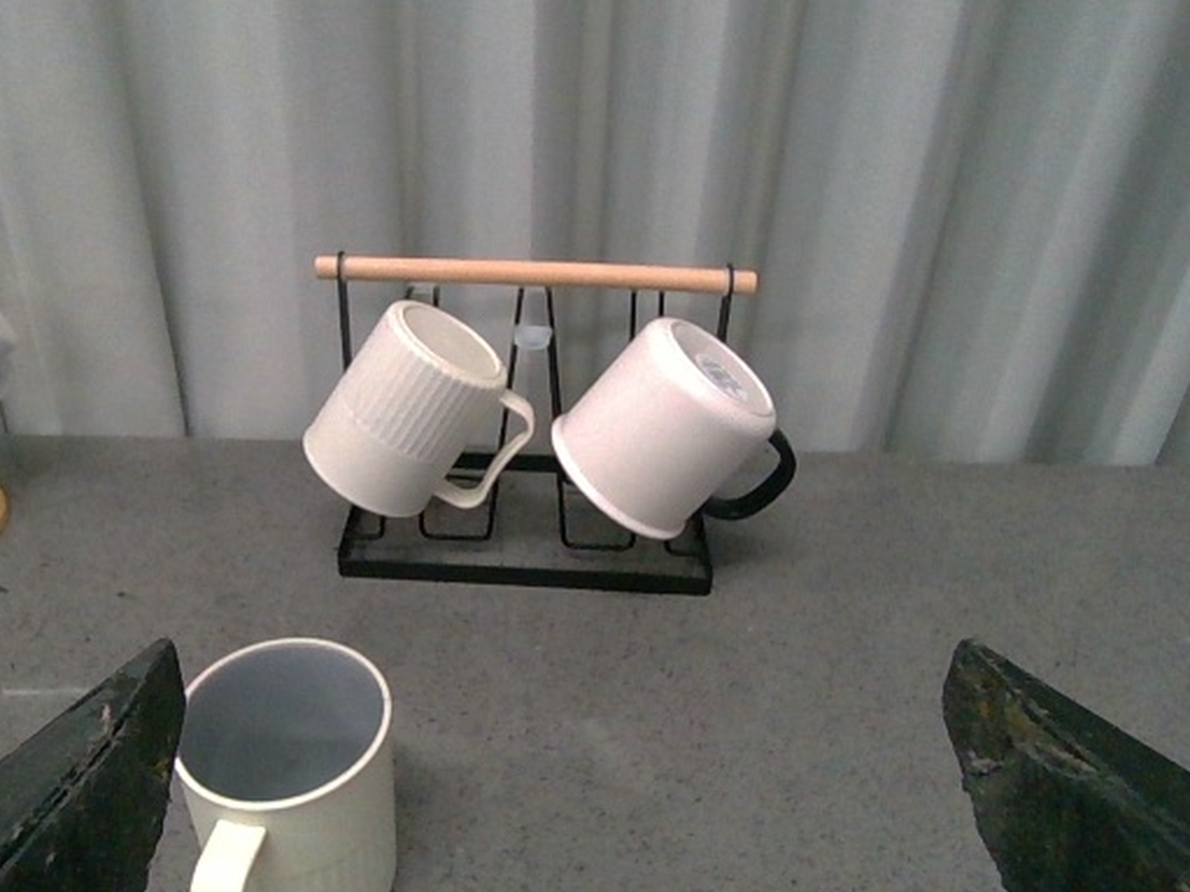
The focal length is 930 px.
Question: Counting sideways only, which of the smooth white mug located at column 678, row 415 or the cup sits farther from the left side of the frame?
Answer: the smooth white mug

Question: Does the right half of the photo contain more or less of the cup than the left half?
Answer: less

